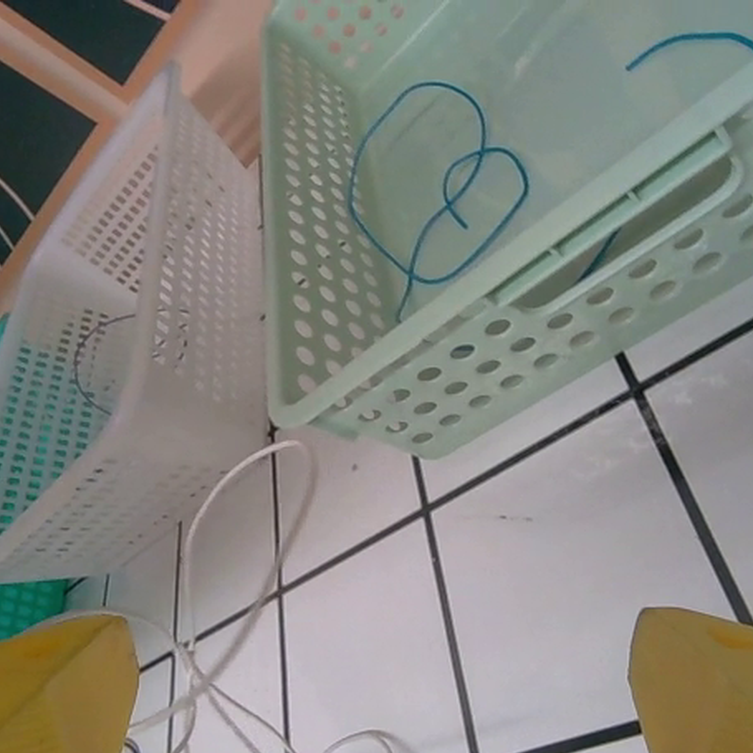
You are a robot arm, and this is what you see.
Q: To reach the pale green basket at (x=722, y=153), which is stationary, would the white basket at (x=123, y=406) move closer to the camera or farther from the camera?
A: closer
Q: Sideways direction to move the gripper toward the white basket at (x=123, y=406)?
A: left
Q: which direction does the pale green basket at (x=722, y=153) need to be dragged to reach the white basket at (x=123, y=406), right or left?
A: left
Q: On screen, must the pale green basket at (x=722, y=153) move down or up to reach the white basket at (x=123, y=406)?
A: down
